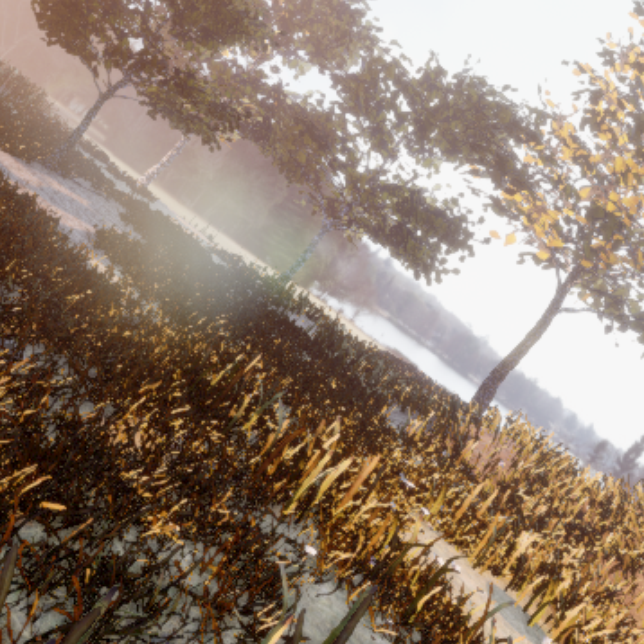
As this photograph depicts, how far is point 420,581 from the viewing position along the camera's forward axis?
8.09m

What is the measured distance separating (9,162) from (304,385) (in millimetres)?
9951

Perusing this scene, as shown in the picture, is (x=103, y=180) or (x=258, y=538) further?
(x=103, y=180)

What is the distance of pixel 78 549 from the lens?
4.83 m

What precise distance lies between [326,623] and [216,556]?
1.40 meters

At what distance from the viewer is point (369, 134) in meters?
35.5

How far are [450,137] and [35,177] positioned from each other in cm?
2578

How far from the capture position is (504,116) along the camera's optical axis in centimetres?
3275

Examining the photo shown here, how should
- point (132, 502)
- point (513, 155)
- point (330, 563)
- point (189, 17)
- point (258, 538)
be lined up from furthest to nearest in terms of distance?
1. point (513, 155)
2. point (189, 17)
3. point (330, 563)
4. point (258, 538)
5. point (132, 502)

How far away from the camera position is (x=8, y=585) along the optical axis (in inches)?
120

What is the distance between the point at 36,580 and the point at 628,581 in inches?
636

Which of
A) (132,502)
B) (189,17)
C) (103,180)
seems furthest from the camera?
(103,180)

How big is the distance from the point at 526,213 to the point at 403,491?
90.4 feet

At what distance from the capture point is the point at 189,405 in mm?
8301

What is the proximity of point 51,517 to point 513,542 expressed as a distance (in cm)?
1005

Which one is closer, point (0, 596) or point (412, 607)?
point (0, 596)

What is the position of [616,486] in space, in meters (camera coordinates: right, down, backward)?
(9.88, 5.40, -18.80)

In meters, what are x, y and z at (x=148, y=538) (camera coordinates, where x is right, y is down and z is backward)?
(-1.54, 1.95, -5.67)

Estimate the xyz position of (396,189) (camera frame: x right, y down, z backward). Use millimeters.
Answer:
(4665, -8091, -33821)

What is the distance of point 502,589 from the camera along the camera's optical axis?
11382 mm

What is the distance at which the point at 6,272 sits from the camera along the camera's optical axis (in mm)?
9032

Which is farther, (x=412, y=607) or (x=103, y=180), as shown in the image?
(x=103, y=180)

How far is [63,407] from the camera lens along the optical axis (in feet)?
20.7
